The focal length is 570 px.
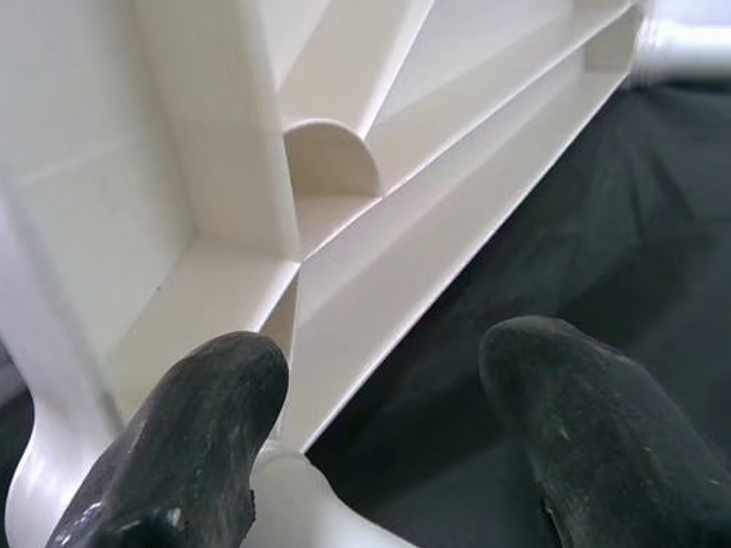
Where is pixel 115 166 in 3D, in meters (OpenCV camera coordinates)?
(-0.054, -0.023, 0.120)

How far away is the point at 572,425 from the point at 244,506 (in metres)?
0.05

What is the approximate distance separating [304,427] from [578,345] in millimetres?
98

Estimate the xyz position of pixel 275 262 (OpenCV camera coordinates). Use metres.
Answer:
(-0.022, -0.003, 0.138)

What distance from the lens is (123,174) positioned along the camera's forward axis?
0.401 ft

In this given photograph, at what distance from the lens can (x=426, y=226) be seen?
0.26 metres

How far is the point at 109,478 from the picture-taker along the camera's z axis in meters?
0.06

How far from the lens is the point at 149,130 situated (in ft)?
0.42

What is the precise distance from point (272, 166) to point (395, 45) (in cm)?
6.0

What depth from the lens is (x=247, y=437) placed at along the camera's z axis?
79 mm

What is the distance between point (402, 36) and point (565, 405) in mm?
121

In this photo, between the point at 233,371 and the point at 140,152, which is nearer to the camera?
the point at 233,371

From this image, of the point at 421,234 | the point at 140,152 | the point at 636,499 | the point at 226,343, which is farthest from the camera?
the point at 421,234

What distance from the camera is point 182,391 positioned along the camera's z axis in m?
0.07

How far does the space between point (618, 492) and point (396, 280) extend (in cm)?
16.5

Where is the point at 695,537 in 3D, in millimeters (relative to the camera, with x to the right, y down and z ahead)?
(32, 25, 55)

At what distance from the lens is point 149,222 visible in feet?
0.43

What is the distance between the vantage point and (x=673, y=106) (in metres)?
0.42

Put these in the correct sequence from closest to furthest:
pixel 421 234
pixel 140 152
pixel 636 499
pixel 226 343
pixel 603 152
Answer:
pixel 636 499 → pixel 226 343 → pixel 140 152 → pixel 421 234 → pixel 603 152

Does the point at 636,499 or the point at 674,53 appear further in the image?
the point at 674,53

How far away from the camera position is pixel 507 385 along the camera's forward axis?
93mm

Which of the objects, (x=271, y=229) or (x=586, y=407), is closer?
(x=586, y=407)
